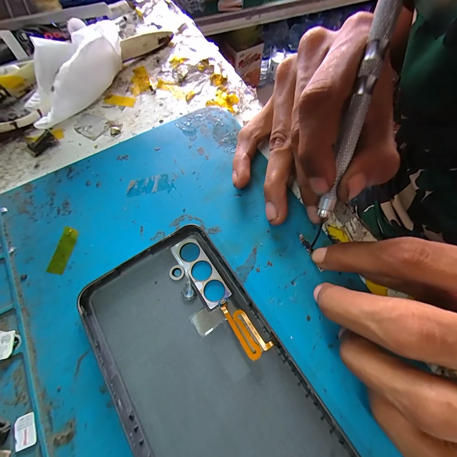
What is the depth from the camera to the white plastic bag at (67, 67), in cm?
16.9
